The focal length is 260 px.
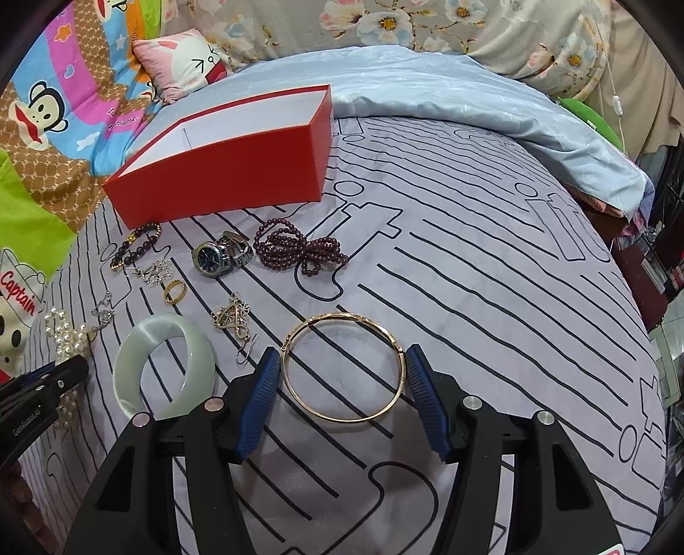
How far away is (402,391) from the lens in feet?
0.39

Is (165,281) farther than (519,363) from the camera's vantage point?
Yes

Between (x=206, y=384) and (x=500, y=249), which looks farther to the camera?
(x=500, y=249)

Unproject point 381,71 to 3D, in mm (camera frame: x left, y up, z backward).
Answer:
(-91, 518, -474)

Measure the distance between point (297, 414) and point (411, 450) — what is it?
56mm

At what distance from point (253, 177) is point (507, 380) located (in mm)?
218

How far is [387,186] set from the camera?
0.21 m

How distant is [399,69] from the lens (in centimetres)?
51.3

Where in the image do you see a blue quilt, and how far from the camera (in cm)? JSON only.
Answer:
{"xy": [470, 98], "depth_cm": 33.3}

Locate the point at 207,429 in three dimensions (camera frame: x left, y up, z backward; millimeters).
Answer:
(39, -41, -62)

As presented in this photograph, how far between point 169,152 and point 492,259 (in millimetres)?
396

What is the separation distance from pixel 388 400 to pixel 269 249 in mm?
117

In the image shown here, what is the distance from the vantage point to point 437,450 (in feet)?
0.22

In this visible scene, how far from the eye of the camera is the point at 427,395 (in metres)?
0.09

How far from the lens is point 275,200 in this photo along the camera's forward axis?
0.21m

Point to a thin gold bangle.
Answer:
(342, 419)

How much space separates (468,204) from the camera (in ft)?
0.64

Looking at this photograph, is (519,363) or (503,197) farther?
(503,197)

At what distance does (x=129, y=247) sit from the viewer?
0.674 feet
